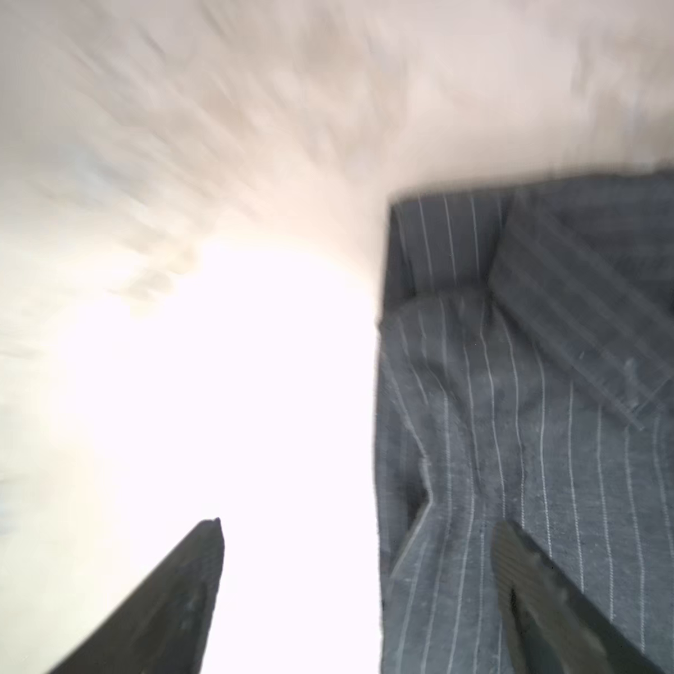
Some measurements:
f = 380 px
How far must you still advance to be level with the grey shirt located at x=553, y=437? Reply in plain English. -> 0.079 m forward.
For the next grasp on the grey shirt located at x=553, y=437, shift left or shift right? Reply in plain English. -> Right, judging by the image.
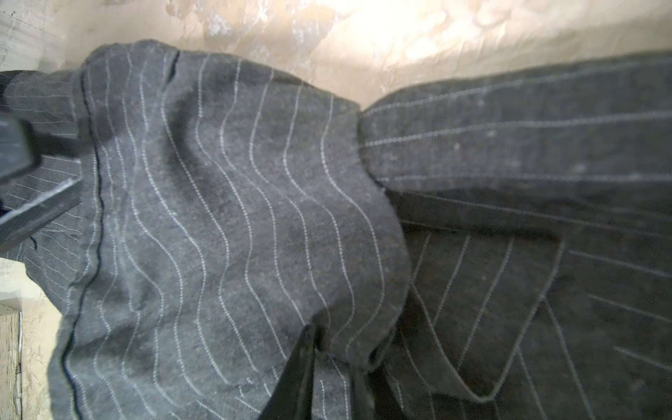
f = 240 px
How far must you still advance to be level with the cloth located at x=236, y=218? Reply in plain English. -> 0.024 m forward.
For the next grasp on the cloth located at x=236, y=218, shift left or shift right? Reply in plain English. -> Left, judging by the image.
